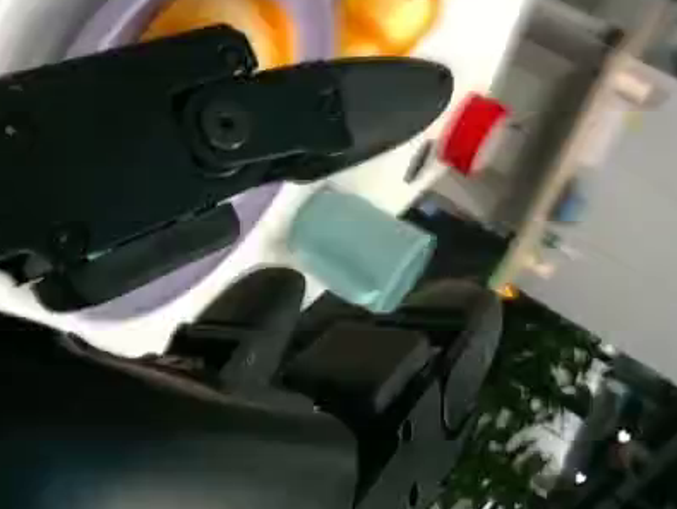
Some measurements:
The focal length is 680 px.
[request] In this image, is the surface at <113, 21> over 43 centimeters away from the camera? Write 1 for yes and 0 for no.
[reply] 0
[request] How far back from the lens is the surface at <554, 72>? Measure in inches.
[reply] 80.8 inches.
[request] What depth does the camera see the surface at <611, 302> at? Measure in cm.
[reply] 237.7 centimeters.
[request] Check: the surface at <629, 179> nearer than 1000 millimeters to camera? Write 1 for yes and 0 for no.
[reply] 0
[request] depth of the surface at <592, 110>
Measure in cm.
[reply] 189.1 centimeters.
